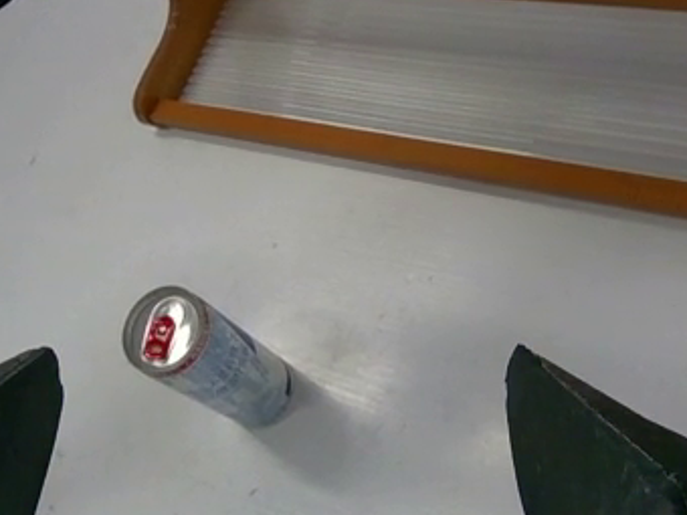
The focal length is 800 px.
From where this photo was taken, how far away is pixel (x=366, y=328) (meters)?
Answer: Roughly 0.54 meters.
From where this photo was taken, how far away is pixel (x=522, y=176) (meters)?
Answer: Roughly 0.53 meters.
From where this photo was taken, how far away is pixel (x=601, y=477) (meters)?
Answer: Roughly 0.10 meters.
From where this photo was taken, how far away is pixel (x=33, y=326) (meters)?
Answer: Roughly 0.64 meters.
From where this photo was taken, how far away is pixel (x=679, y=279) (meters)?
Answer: Roughly 0.49 meters.
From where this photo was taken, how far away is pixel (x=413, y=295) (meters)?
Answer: Roughly 0.54 meters.
